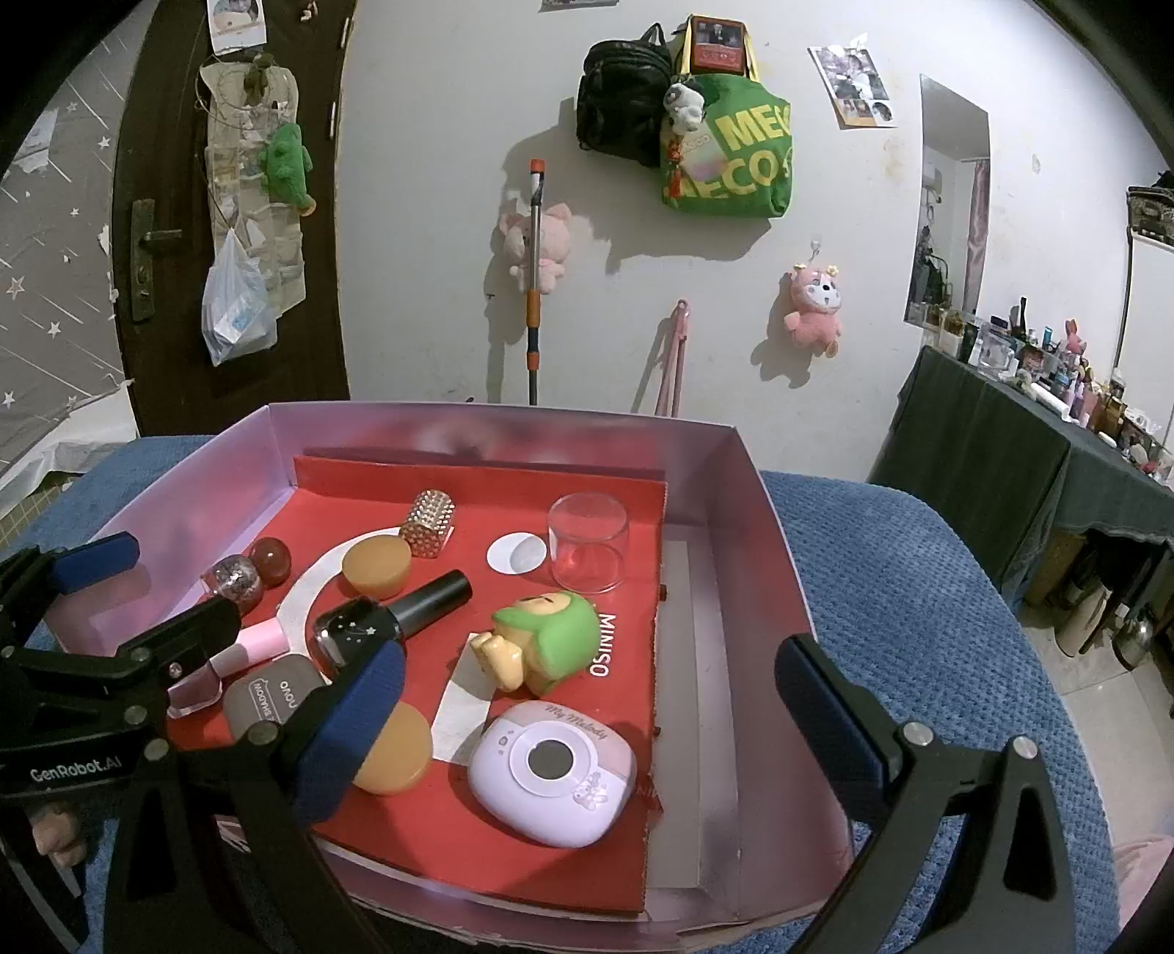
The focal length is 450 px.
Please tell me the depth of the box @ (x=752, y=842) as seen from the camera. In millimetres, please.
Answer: 108mm
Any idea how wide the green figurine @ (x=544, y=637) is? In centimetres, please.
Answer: 3.2cm
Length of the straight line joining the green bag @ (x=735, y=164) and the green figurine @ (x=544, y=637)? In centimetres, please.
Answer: 107.9cm
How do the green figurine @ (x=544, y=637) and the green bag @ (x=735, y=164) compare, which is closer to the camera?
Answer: the green figurine
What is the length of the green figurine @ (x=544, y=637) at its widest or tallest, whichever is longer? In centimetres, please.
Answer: 4.5cm
